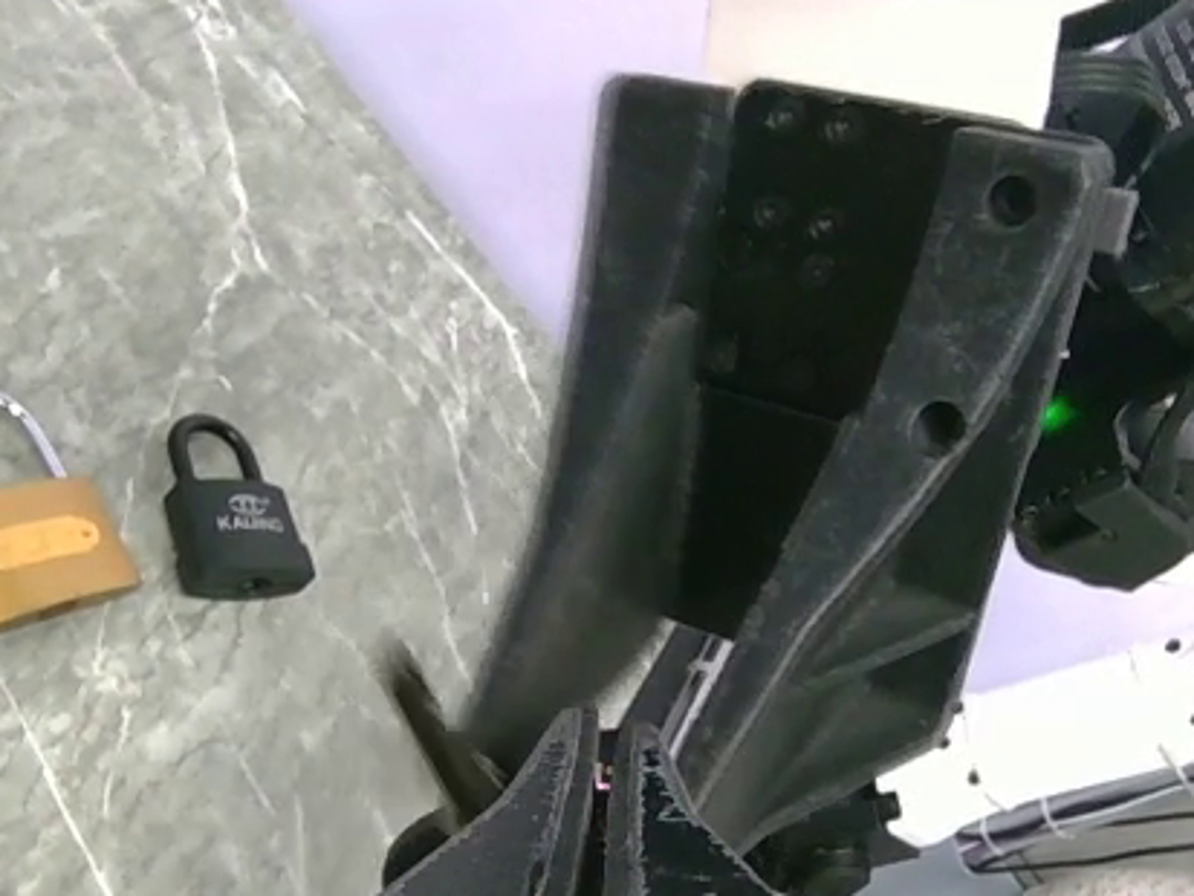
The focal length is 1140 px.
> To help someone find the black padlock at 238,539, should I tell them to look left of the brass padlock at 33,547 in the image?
No
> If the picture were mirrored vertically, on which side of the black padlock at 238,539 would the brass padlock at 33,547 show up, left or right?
Left
